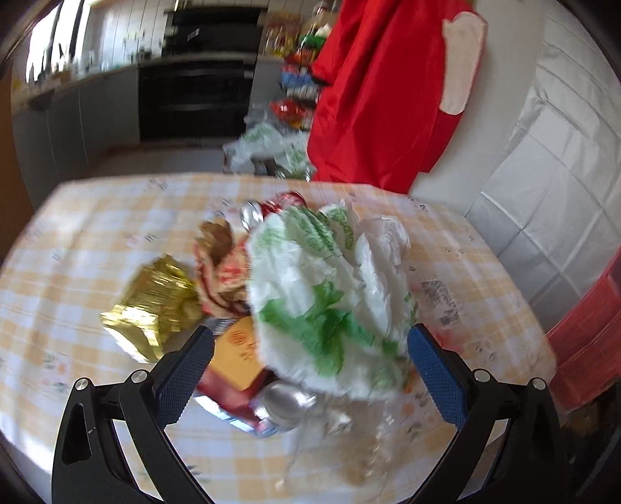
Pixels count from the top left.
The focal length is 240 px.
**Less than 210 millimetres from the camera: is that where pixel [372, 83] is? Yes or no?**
No.

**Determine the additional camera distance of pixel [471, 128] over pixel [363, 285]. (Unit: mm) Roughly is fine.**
About 295 millimetres.

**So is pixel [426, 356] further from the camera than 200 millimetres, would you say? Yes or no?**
No.

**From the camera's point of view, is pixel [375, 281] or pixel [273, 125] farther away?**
Pixel [273, 125].

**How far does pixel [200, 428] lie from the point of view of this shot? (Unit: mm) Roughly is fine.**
About 170 millimetres.

